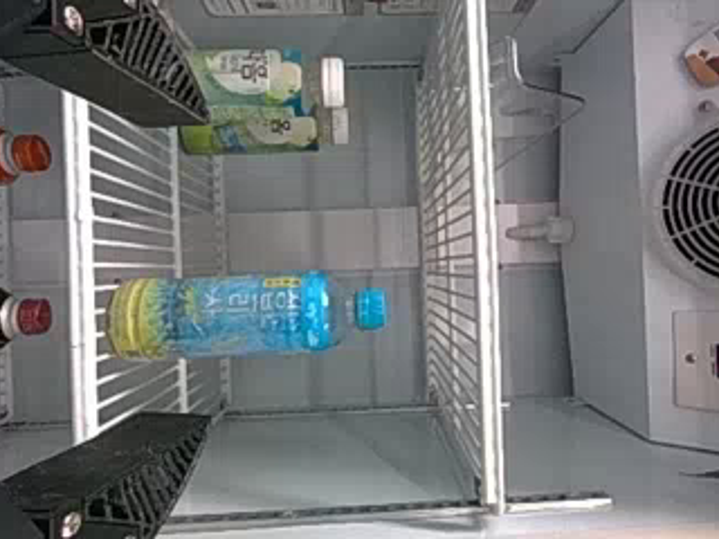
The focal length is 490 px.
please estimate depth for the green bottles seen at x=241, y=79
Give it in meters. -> 0.399 meters
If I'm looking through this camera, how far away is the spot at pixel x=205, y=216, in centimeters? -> 65.7 centimeters
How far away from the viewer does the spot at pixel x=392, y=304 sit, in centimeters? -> 70.4 centimeters
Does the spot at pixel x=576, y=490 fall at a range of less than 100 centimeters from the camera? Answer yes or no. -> Yes
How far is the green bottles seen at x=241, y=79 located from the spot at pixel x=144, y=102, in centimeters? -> 25.6 centimeters
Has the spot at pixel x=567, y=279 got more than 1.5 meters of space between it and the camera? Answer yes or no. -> No
